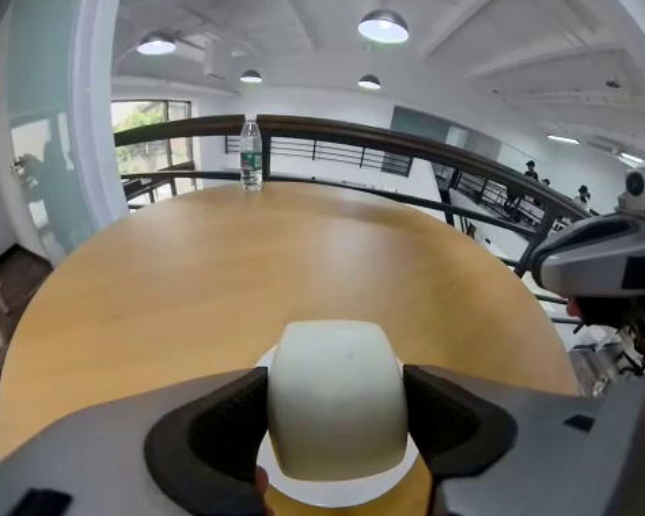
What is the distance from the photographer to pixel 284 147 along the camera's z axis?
5.719m

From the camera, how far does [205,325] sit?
20.4 centimetres

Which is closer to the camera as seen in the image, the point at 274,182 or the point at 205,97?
the point at 274,182

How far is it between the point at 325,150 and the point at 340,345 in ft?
21.145

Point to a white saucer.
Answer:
(341,488)

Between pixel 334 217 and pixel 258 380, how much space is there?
0.443 metres

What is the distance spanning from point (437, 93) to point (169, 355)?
7086 millimetres

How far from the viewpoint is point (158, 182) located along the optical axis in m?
3.946

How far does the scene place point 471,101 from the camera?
422.4 centimetres

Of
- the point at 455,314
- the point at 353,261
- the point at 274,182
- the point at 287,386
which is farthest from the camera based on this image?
the point at 274,182

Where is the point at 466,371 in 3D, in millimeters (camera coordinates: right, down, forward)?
(158, 125, 177)

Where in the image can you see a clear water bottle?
(251, 151)

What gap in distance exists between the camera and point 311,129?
63.8 centimetres

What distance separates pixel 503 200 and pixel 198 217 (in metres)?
6.501

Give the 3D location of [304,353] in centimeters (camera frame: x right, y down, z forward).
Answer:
(-0.7, 3.6, 7.3)

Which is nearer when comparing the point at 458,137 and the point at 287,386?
the point at 287,386

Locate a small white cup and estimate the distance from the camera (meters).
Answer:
[338, 397], 0.062 meters

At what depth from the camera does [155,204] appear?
1.578 ft

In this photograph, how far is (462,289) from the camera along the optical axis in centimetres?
29.8

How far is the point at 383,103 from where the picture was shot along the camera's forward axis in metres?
4.738
